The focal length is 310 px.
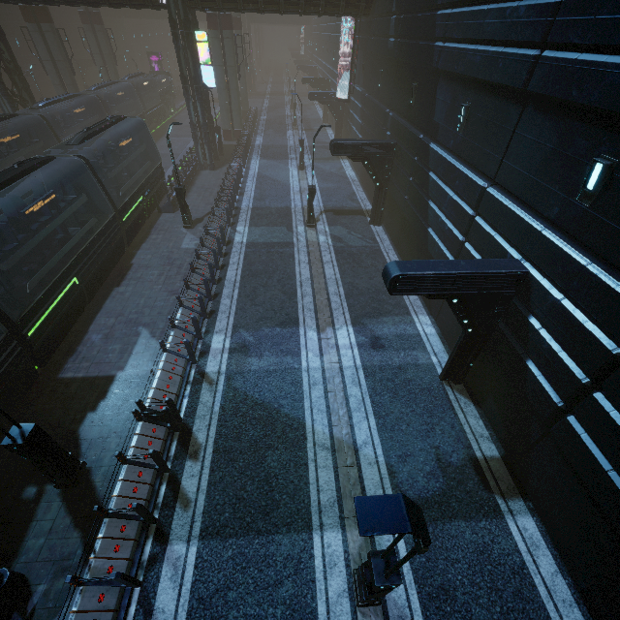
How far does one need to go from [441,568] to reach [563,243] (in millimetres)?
8022

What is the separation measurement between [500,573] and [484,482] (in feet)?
6.64

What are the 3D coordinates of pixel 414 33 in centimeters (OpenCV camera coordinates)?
(482, -1280, 1434)

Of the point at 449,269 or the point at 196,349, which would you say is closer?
the point at 449,269

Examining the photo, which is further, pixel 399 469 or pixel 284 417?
pixel 284 417

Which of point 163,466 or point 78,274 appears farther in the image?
point 78,274

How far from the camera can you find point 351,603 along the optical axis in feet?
22.4

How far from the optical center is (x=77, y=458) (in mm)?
8898

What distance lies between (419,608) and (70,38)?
76.8 meters

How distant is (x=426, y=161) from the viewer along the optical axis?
13.4 m

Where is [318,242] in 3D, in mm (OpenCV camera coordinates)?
(489, -3998, 18406)

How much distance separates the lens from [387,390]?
1088cm

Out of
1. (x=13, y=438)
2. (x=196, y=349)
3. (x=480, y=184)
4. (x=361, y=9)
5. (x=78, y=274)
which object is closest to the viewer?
(x=13, y=438)

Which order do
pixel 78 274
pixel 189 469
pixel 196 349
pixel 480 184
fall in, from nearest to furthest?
1. pixel 189 469
2. pixel 480 184
3. pixel 196 349
4. pixel 78 274

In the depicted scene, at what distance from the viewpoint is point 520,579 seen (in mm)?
7184

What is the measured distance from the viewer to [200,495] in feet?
27.2

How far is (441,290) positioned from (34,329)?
13.0 metres

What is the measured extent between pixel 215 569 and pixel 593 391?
9.14 metres

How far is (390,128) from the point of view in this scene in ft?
58.3

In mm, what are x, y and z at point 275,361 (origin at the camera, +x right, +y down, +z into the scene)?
(-1297, 1954, 11688)

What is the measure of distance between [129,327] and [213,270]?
429cm

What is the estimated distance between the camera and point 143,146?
19.7m

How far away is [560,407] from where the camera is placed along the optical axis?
7145 mm
